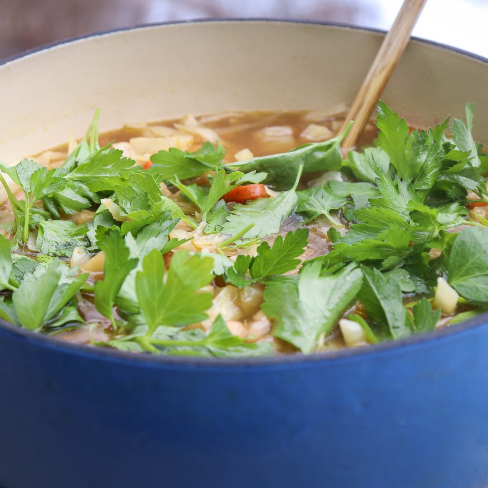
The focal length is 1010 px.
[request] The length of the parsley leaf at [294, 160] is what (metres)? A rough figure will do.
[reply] Roughly 0.05 m at its longest.
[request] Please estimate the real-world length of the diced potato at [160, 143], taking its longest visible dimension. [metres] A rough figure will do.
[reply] Probably 0.03 m.
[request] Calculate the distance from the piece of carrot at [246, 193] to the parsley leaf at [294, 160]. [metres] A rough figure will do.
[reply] Approximately 0.03 m.
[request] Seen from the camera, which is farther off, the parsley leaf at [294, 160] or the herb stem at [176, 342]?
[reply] The farther one is the parsley leaf.
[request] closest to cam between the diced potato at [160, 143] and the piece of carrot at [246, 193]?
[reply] It looks like the piece of carrot is nearer.
